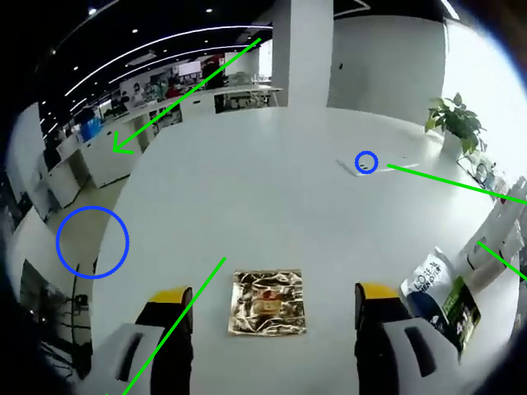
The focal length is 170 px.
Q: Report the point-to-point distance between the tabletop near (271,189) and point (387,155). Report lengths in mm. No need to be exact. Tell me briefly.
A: 335 millimetres
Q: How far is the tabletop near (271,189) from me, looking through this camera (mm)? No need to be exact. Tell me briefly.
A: It's roughly 240 millimetres from the lens.
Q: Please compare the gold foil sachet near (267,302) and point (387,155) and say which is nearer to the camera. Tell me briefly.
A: Looks like the gold foil sachet near (267,302).
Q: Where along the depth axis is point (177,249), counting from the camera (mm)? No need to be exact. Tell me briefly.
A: That's 165 millimetres.
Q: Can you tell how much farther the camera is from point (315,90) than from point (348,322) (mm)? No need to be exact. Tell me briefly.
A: Close to 1895 millimetres.
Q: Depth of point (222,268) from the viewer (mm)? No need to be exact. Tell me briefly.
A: The camera is 153 millimetres from point (222,268).
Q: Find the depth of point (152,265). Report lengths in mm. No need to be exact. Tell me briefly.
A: Depth: 147 millimetres.
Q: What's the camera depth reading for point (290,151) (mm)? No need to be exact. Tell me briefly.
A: Point (290,151) sits about 330 millimetres away.
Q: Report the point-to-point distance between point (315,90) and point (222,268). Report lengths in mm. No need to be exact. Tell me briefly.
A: It comes to 2630 millimetres.
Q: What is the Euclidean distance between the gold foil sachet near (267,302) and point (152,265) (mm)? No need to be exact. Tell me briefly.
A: ~126 millimetres
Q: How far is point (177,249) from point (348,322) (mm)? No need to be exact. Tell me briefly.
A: Best guess: 182 millimetres.
